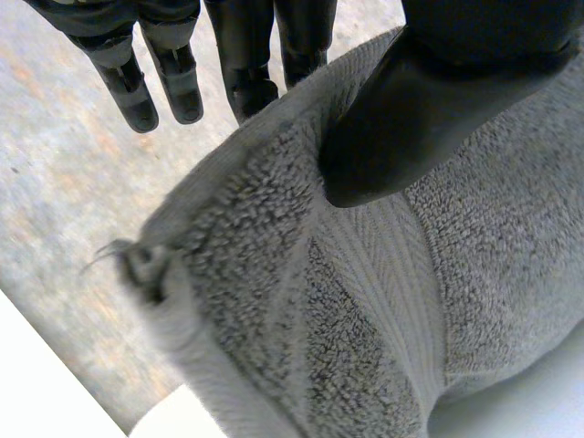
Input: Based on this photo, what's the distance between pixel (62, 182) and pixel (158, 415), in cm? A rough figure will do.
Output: 42 centimetres
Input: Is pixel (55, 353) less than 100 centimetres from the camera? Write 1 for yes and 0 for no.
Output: 1
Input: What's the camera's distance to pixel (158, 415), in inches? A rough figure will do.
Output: 24 inches
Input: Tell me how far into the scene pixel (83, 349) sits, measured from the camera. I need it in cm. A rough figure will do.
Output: 61 centimetres
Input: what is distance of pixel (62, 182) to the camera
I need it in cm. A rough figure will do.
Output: 59 centimetres
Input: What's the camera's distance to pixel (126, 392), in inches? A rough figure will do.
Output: 25 inches
